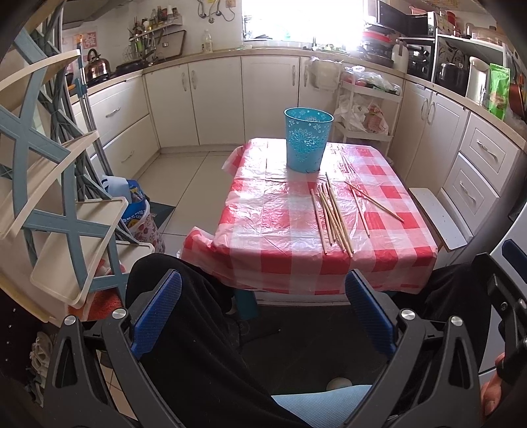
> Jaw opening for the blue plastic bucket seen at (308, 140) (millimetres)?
110 mm.
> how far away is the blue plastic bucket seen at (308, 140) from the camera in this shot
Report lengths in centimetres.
47.8 cm.
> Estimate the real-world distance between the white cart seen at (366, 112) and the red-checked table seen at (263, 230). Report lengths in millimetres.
1022 mm.
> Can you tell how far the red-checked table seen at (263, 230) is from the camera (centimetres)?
39.6 cm.
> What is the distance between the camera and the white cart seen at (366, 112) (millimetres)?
951 mm.
